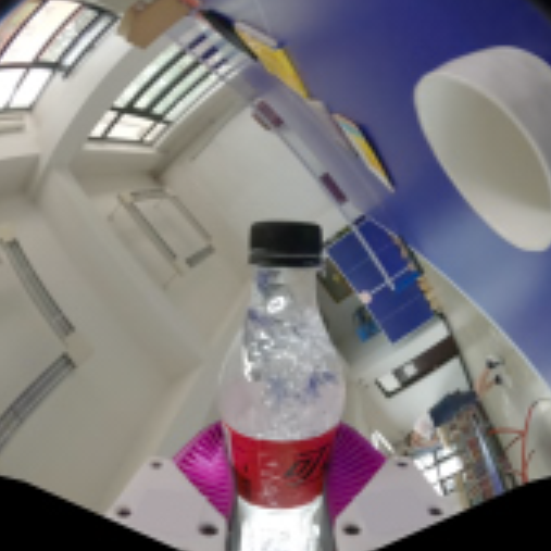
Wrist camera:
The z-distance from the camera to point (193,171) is 6314 mm.
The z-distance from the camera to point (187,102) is 4994 mm.
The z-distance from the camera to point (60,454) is 1574 mm.
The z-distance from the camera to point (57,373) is 1753 mm.
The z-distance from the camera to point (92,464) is 1797 mm.
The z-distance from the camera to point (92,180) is 4201 mm.
